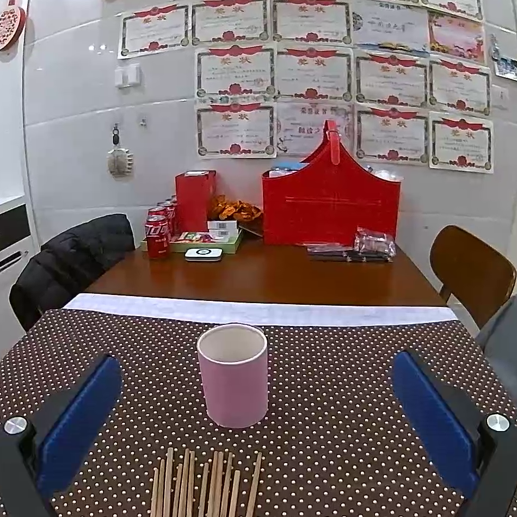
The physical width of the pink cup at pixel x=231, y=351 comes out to 7.5 cm.
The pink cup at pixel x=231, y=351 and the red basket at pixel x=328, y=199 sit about 64.6 cm from each other.
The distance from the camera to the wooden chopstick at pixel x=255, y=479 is 30.3 cm.
